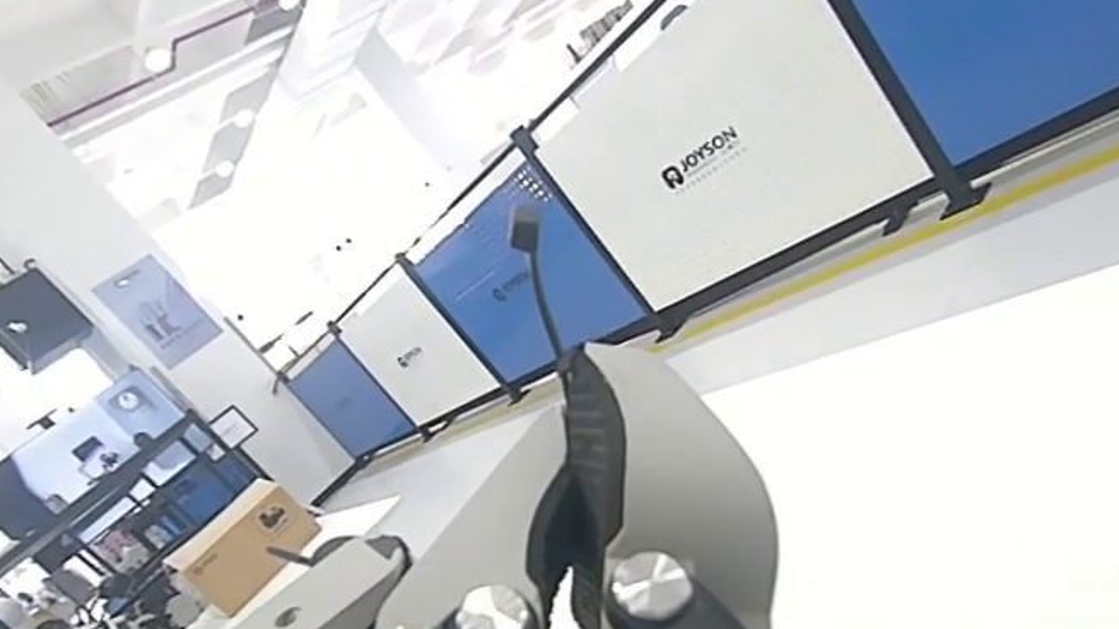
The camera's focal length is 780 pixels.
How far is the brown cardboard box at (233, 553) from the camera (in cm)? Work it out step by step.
Actual span ≈ 26.5 cm
Opposite edges: (195, 591), (292, 497)
Span in pixels = √((292 - 195)² + (591 - 497)²) = 135 px
Depth = focal length × actual span / span in pixels = 780 × 26.5 / 135 = 153.1 cm
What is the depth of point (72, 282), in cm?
415.2
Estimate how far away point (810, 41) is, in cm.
219.1
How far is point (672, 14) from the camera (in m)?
2.35
